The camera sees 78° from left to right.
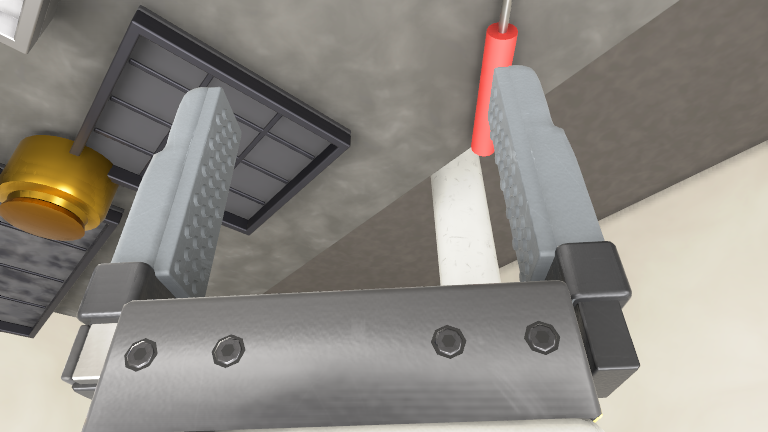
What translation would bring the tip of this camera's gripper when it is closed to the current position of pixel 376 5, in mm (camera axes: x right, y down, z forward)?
(0, -144, 268)

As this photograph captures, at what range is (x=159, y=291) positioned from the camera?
3.58 inches

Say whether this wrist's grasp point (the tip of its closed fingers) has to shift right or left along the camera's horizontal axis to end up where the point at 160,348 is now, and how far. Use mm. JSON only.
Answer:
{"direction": "left", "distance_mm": 26}

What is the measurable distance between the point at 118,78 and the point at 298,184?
203 millimetres

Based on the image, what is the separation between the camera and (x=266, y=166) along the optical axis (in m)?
0.543

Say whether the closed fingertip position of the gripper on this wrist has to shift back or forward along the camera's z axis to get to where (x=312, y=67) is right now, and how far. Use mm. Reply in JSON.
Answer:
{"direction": "forward", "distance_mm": 317}

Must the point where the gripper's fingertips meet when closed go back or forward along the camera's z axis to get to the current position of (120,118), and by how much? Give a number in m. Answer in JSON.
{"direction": "forward", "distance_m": 0.355}

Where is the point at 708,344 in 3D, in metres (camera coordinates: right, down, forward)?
(1.020, 0.404, 1.490)

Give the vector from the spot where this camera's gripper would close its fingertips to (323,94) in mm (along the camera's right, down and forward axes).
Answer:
(-53, -90, 342)

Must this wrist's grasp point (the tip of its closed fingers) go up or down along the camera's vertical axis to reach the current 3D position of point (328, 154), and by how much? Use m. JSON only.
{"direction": "up", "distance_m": 0.035}

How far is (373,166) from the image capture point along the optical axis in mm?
555

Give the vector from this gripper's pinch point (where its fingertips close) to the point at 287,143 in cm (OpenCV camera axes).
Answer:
(-9.7, -4.7, 38.3)

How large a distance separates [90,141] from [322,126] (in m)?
0.255

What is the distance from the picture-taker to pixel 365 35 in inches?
16.41

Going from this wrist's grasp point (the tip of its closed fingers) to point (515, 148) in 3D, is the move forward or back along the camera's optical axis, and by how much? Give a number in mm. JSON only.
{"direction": "back", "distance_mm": 25}

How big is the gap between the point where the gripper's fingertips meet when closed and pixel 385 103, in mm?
362

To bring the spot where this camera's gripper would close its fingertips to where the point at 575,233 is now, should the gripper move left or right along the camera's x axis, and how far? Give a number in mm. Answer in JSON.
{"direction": "right", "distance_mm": 42}

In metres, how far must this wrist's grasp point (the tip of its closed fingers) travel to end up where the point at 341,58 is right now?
0.331

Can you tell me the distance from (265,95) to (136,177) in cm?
21.6

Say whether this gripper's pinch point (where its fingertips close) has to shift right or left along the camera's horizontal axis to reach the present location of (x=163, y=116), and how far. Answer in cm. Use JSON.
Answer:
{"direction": "left", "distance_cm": 21.7}
